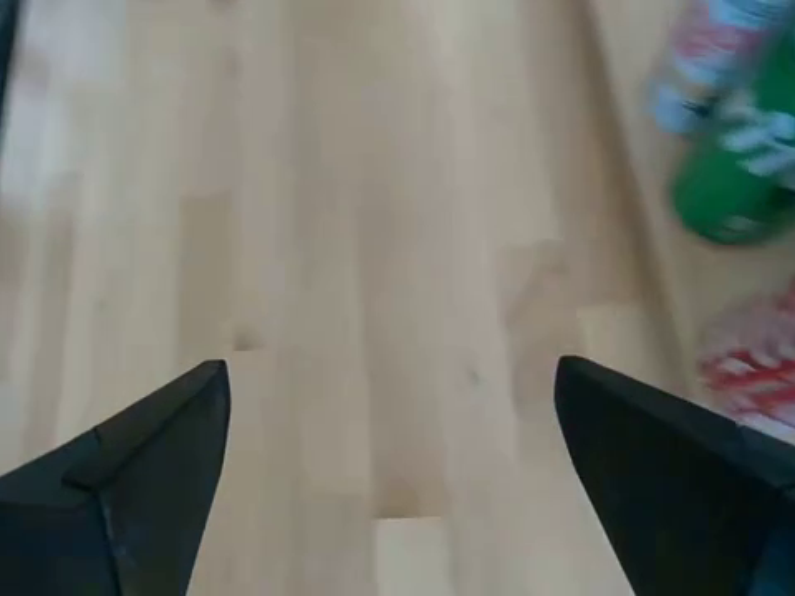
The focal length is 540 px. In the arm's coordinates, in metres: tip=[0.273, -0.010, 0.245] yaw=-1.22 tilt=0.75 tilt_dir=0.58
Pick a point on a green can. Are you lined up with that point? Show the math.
Green can: pixel (780, 149)
Going straight down, the gripper lands at: (434, 467)
Error right in the picture ≈ 0.152 m
Error up in the picture ≈ 0.114 m
Picture right, in the arm's axes = (cos(yaw), sin(yaw)) = (cos(-1.22), sin(-1.22)) = (0.344, -0.939)
Picture up, in the arm's axes = (-sin(yaw), cos(yaw)) = (0.939, 0.344)
Move = error right × picture right + error up × picture up = 0.152 × (0.344, -0.939) + 0.114 × (0.939, 0.344) = (0.159, -0.104) m
Goal = tip + move = (0.273, -0.010) + (0.159, -0.104) = (0.432, -0.114) m
Distance to move = √(0.159² + (-0.104)²) = 0.190 m
Lined up (within 0.02 m)? 0.190 ≥ 0.02, so no
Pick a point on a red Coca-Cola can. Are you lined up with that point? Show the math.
Red Coca-Cola can: pixel (785, 346)
Going straight down, the gripper lands at: (434, 467)
Error right in the picture ≈ 0.142 m
Error up in the picture ≈ 0.035 m
Picture right, in the arm's axes = (cos(yaw), sin(yaw)) = (cos(-1.22), sin(-1.22)) = (0.344, -0.939)
Picture up, in the arm's axes = (-sin(yaw), cos(yaw)) = (0.939, 0.344)
Move = error right × picture right + error up × picture up = 0.142 × (0.344, -0.939) + 0.035 × (0.939, 0.344) = (0.082, -0.121) m
Goal = tip + move = (0.273, -0.010) + (0.082, -0.121) = (0.355, -0.131) m
Distance to move = √(0.082² + (-0.121)²) = 0.146 m
Lined up (within 0.02 m)? 0.146 ≥ 0.02, so no
